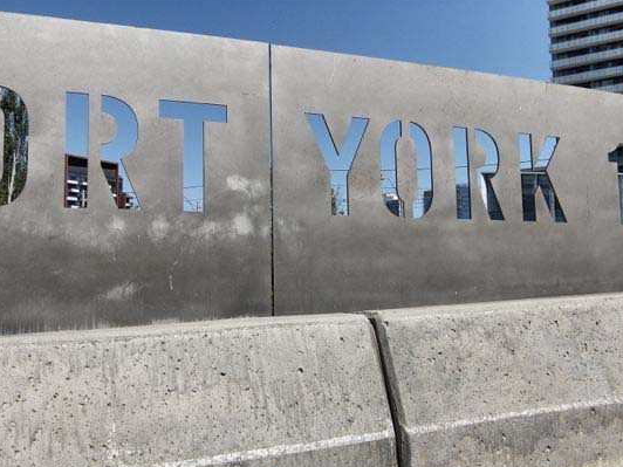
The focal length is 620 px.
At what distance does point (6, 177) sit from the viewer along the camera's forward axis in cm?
302

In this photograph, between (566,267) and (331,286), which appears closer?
(331,286)

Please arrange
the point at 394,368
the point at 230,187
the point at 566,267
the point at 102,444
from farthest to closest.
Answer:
the point at 566,267 → the point at 230,187 → the point at 394,368 → the point at 102,444

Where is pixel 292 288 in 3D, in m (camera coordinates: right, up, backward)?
(-0.11, -0.32, -3.63)

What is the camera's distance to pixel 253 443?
240 cm

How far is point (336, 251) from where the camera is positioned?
3.76 metres

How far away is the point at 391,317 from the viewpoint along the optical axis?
2.89 m

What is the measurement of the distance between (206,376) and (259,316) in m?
1.05

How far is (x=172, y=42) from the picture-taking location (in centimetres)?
332

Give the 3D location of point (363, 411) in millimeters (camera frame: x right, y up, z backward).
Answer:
(214, -734, -2621)

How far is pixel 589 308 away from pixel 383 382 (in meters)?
1.38

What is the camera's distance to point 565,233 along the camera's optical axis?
4.67 meters

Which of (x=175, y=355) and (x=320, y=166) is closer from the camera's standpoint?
(x=175, y=355)

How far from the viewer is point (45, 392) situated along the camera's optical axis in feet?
7.31

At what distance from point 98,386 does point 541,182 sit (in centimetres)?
357

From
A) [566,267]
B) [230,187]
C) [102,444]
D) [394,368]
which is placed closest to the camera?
[102,444]

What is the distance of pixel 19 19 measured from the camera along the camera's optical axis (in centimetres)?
299

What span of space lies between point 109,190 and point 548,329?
7.75 feet

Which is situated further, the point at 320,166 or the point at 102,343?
the point at 320,166

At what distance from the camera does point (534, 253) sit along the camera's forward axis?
178 inches

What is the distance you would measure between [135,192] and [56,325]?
0.77 m

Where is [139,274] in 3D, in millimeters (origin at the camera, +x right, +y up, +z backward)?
(-897, -211, -3236)

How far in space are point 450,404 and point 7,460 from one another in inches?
69.0
